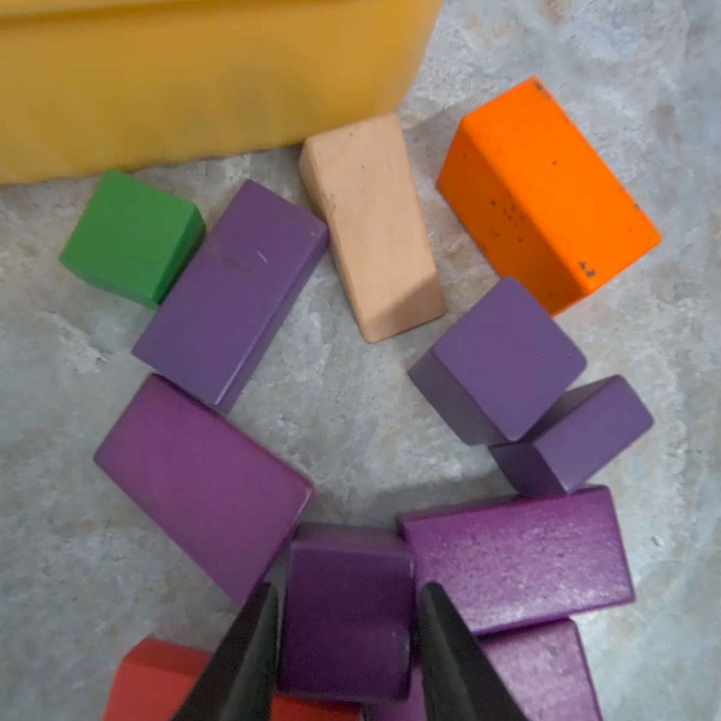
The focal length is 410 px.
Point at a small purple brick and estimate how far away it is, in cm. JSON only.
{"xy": [347, 620], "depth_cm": 8.9}
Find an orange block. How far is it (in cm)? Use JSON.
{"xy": [548, 195], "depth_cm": 11.4}
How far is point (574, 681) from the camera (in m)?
0.105
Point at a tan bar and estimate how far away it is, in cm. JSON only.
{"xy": [372, 225], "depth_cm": 12.5}
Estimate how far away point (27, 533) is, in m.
0.116
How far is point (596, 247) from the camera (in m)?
0.112
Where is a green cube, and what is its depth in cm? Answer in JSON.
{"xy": [131, 236], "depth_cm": 11.9}
